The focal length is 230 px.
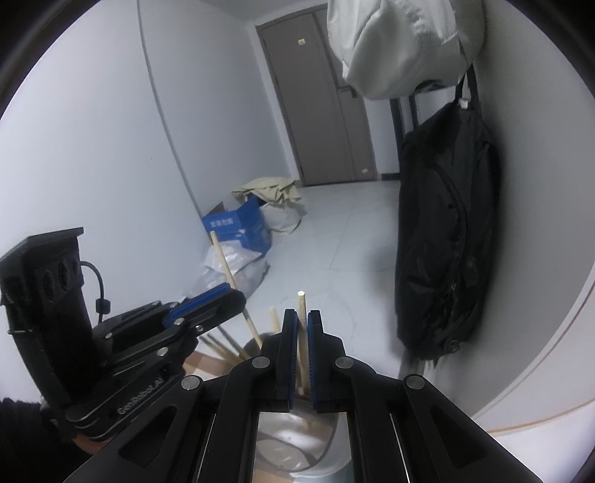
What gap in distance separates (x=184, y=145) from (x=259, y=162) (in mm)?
728

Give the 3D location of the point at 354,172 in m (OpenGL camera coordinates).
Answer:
(0.479, 0.763, -1.990)

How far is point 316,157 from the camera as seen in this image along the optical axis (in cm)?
201.9

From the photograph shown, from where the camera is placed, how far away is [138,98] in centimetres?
69.2

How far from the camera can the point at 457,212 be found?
0.682 feet

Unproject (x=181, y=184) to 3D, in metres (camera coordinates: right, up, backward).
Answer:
(-0.629, 0.367, -1.032)

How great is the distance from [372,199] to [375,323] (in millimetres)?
1115

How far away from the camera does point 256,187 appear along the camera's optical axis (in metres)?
1.361

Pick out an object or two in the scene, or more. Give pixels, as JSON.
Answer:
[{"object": "metal holder", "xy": [320, 457]}]

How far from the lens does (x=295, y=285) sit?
1.059m

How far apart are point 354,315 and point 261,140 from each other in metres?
1.532

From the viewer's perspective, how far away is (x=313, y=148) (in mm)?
1971

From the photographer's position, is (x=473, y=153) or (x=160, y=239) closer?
(x=473, y=153)

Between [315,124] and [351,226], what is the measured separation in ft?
3.653

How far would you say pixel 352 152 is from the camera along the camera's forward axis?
73.93 inches

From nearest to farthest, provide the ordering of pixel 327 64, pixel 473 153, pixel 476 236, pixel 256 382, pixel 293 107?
pixel 256 382
pixel 473 153
pixel 476 236
pixel 327 64
pixel 293 107

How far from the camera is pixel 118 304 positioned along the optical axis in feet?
2.369

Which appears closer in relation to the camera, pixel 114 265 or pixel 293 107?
pixel 114 265
